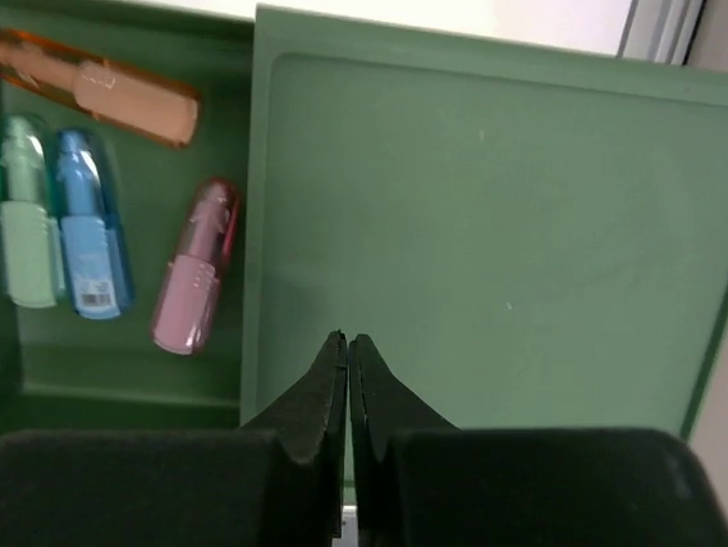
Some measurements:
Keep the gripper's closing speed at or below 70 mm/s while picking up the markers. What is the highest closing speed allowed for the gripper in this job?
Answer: 70 mm/s
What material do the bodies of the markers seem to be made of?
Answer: Plastic
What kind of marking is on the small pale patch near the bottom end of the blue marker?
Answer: Barcode
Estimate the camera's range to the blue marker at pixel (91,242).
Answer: From where the picture was taken, the blue marker at pixel (91,242) is about 220 mm away.
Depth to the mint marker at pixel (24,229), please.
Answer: The picture puts the mint marker at pixel (24,229) at a depth of 216 mm.
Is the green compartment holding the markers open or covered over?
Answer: Open
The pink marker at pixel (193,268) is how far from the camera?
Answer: The range from the camera to the pink marker at pixel (193,268) is 228 mm.
